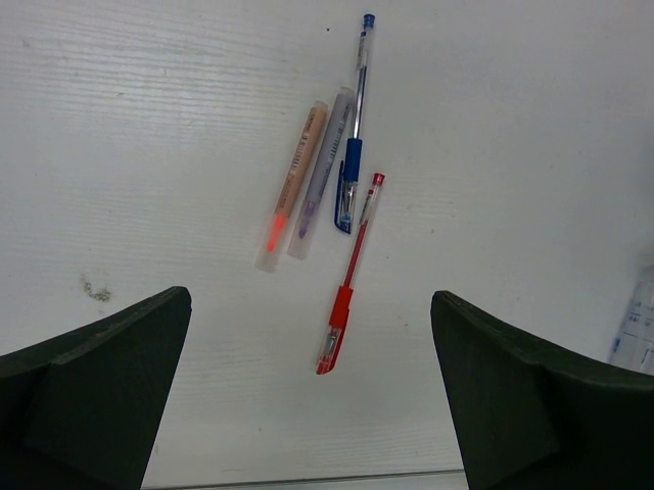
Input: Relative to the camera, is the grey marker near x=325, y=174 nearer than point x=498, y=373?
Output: No
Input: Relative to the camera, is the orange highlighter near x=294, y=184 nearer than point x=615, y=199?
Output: Yes
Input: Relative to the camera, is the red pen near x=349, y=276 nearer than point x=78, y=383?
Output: No
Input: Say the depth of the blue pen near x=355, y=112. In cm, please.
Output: That's 27.4 centimeters.
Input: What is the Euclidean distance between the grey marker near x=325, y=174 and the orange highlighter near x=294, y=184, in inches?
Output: approx 0.9 inches
